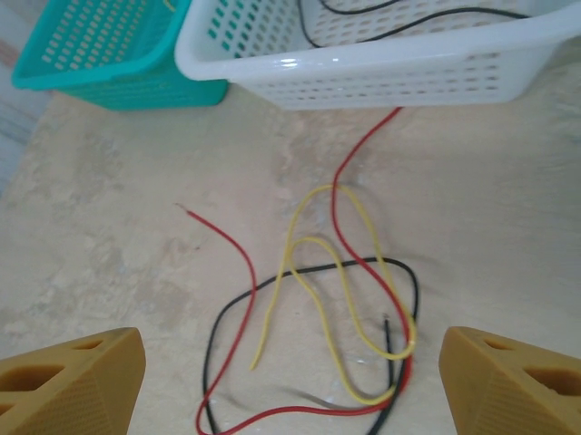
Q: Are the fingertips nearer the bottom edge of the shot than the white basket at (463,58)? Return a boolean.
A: True
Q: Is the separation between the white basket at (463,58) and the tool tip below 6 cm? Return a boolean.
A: False
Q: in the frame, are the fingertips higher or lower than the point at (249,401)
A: Higher
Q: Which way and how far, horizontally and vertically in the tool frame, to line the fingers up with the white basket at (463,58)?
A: 7.9 cm to the right, 6.4 cm up
